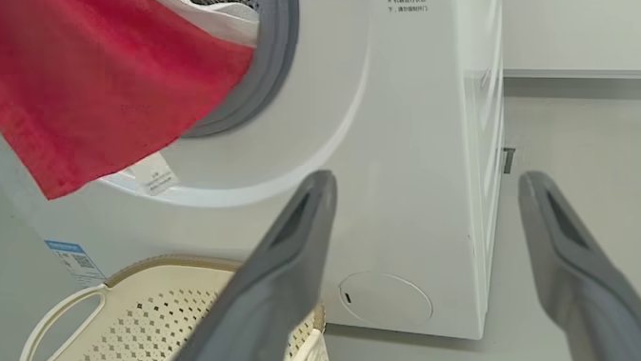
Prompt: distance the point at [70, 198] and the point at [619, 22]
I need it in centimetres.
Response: 79.4 cm.

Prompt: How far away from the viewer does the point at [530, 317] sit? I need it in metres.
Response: 0.476 m.

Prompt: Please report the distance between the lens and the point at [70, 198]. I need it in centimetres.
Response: 50.7 cm.

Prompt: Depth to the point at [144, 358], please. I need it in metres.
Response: 0.527 m.

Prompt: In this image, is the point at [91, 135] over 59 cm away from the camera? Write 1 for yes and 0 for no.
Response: 0

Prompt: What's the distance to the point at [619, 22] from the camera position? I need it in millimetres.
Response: 688 mm.

